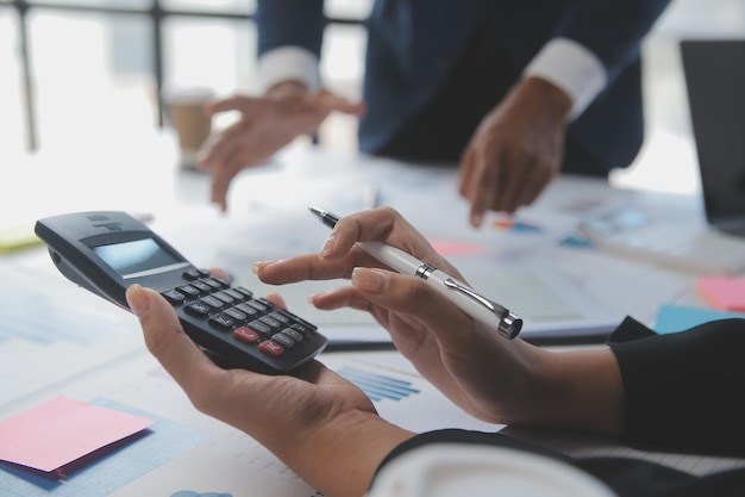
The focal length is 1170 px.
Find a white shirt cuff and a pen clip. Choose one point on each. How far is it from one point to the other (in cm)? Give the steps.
White shirt cuff: pixel (570, 72), depth: about 115.0 cm
Pen clip: pixel (492, 306), depth: about 59.1 cm
Offset in the image plane: about 24.4 cm
Depth offset = 115.0 - 59.1 = 55.9 cm
Distance = sqrt(offset in the image plane^2 + depth offset^2) = sqrt(24.4^2 + 55.9^2) = 61.0 cm
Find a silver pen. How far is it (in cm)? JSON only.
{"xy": [439, 281], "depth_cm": 62.5}
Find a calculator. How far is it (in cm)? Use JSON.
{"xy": [182, 285], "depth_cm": 65.8}
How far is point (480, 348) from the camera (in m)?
0.608
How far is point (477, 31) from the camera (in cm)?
133.4
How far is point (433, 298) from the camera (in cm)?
58.7
